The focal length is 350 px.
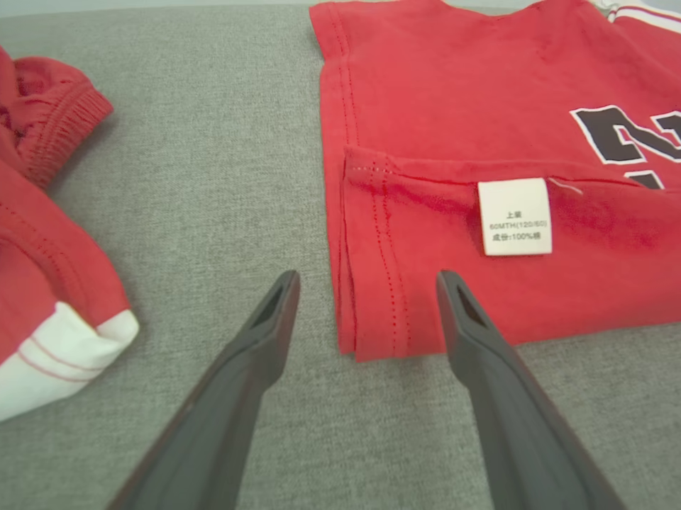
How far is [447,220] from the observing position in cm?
14.0

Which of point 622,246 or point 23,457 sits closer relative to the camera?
point 23,457

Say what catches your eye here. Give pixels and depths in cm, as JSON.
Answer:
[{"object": "garment", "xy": [479, 106], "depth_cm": 18.0}]

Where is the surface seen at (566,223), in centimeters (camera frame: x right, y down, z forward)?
(9.0, -1.3, 13.2)

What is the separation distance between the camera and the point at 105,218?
14.4 centimetres

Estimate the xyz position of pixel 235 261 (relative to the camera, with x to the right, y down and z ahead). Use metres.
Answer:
(-0.040, 0.003, 0.136)

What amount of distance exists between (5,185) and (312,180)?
105 millimetres

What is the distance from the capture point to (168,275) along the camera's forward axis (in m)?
0.13

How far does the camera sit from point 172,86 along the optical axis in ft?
0.61

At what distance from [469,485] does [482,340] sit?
0.06m

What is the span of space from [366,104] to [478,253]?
9.6 centimetres

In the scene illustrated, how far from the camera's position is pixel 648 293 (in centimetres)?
12.5

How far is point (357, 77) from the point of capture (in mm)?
182

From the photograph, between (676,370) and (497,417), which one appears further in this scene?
(676,370)

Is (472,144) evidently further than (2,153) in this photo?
Yes

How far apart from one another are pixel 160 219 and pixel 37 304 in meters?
0.05

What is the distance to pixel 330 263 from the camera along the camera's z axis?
0.440 feet

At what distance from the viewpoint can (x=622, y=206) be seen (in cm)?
12.5
